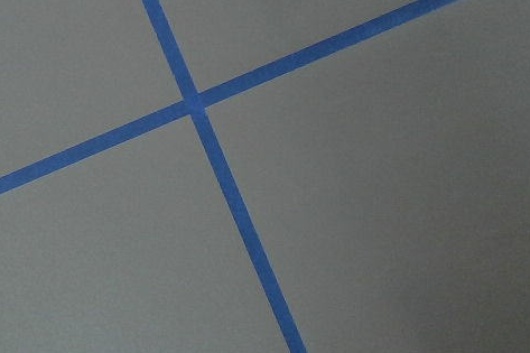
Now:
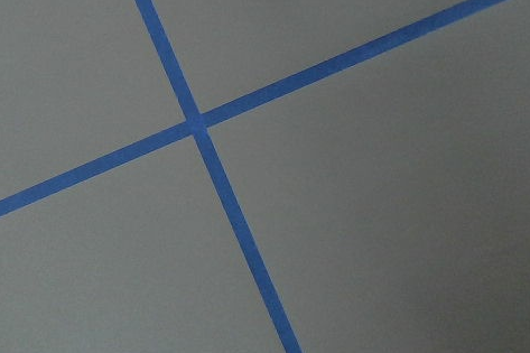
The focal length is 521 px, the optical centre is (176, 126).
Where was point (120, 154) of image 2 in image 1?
[115, 134]
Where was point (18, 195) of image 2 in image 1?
[11, 176]
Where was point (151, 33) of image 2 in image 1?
[148, 10]
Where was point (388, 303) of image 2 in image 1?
[387, 286]
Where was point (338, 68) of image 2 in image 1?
[339, 48]
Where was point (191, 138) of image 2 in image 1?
[188, 118]
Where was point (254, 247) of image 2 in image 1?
[252, 229]
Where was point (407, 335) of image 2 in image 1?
[405, 319]
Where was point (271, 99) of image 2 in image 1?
[270, 79]
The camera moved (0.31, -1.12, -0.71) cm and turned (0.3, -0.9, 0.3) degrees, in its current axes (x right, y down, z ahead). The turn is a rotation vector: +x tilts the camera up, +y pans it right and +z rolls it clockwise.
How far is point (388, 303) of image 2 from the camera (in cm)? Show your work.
Match in image 1: (387, 286)
Lens distortion: small
Without the rotation = (387, 286) rotated by (-0.3, 0.9, -0.3) degrees = (398, 289)
Shift in y = 289 - 303 = -14 px
Pixels from centre = 289 - 126 = 163 px
Depth = (focal length * move down - pixels from centre * move ahead) / shift = (521 * (-1.12) - 163 * (-0.71)) / (-14) = (-583.52 - (-115.73)) / (-14) = -467.79 / (-14) = 33.4 cm
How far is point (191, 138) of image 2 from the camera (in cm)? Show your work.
Match in image 1: (188, 118)
Lens distortion: small
Without the rotation = (188, 118) rotated by (-0.3, 0.9, -0.3) degrees = (196, 121)
Shift in y = 121 - 138 = -17 px
Pixels from centre = 121 - 126 = -5 px
Depth = (focal length * move down - pixels from centre * move ahead) / shift = (521 * (-1.12) - (-5) * (-0.71)) / (-17) = (-583.52 - 3.55) / (-17) = -587.07 / (-17) = 34.5 cm
